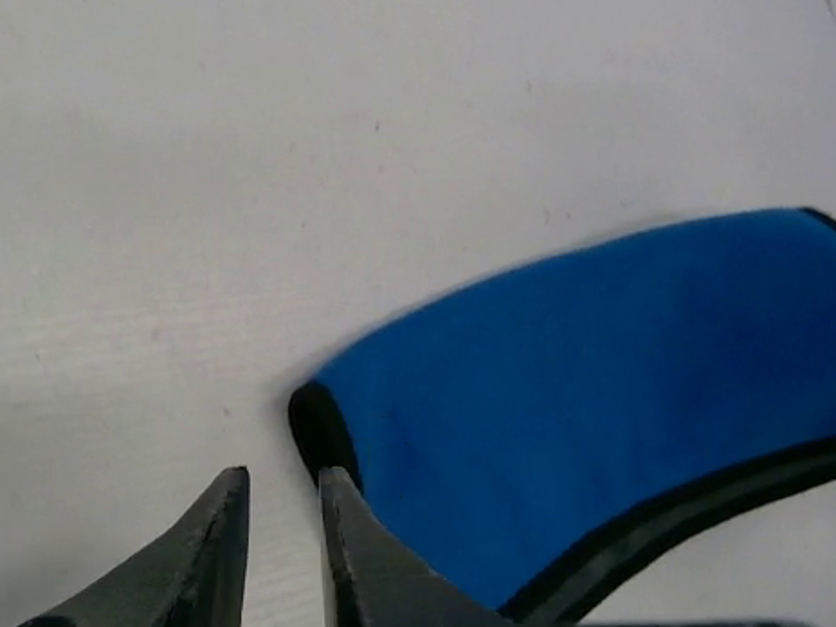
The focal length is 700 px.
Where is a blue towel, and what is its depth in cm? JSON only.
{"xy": [588, 408], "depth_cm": 32.1}
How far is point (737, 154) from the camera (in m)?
0.447
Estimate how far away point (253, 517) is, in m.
0.112
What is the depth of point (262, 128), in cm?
26.9
